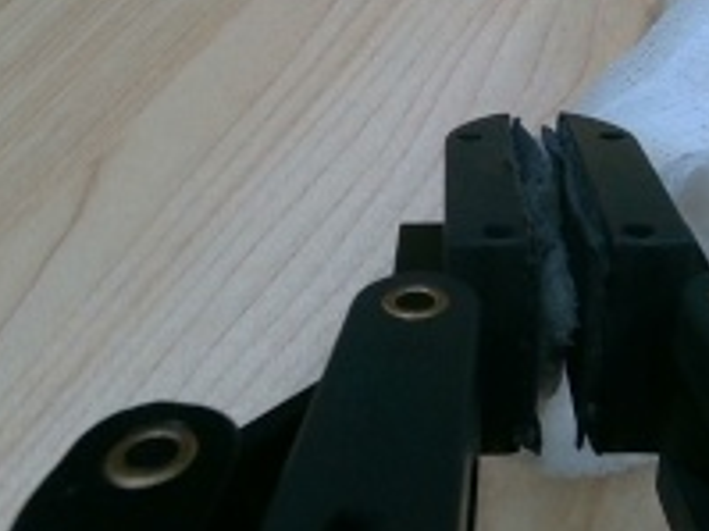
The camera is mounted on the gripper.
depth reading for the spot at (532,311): 85 millimetres
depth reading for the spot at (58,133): 180 millimetres
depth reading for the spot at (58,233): 169 millimetres
